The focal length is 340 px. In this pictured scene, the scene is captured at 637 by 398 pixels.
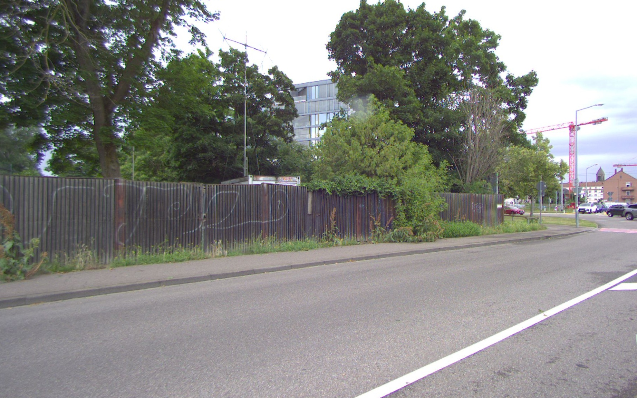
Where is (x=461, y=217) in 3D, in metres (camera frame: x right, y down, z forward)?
(7.09, 0.88, 16.71)

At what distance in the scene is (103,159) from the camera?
16.1 metres

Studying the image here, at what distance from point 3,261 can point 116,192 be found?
2.47 meters

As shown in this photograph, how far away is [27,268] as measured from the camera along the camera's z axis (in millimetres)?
6921

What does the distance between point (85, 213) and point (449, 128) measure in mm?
17558

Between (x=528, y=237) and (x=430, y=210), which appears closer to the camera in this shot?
(x=430, y=210)

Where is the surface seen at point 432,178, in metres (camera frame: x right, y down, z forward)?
(5.55, -0.96, 16.45)

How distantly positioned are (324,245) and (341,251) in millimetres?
1454

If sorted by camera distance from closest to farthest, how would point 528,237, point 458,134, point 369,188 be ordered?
point 369,188 < point 528,237 < point 458,134

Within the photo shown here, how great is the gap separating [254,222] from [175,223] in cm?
235

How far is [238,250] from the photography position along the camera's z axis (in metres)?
10.2

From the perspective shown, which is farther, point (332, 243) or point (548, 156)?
point (548, 156)

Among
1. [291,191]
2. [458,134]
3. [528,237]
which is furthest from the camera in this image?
[458,134]

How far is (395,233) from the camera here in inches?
529

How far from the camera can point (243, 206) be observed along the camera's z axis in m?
10.4

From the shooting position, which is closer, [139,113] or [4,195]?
[4,195]

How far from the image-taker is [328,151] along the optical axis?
65.9ft

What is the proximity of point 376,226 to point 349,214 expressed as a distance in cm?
136

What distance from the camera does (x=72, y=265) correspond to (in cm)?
777

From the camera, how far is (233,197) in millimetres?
10197

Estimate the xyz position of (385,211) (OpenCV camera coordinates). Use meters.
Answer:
(2.80, 0.50, 14.08)

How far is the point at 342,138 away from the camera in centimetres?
1612

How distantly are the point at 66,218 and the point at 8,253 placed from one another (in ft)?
3.90
